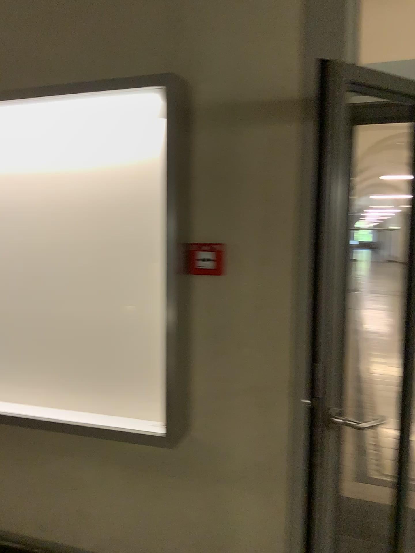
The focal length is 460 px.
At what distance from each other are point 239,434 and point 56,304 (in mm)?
1025

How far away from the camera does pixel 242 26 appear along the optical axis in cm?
183

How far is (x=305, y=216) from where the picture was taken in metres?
1.80

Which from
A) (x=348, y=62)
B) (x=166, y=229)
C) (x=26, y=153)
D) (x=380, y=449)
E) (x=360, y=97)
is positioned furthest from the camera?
(x=380, y=449)

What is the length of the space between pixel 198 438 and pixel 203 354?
378mm

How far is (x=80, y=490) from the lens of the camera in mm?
2236

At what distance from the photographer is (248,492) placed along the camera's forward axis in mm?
1955

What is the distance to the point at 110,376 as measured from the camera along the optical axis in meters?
2.10

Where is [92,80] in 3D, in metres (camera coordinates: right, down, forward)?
(-0.51, -0.85, 2.05)

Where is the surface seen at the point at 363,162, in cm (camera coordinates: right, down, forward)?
(70, -48, 205)

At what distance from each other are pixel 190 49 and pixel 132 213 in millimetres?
722

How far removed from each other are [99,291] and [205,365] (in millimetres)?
581

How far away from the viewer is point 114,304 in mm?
2066

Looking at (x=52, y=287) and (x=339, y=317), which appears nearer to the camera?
(x=339, y=317)

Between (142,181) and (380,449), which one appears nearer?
(142,181)

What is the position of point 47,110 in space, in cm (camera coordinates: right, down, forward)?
(-67, -68, 196)

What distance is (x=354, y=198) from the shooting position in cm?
201

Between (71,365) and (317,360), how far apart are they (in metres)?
1.18

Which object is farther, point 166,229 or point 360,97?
point 166,229

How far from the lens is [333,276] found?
1.39 meters

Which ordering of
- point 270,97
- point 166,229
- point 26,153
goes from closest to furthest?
point 270,97 → point 166,229 → point 26,153

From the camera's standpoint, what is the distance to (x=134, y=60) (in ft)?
6.55

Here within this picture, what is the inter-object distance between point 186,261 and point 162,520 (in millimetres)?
1204
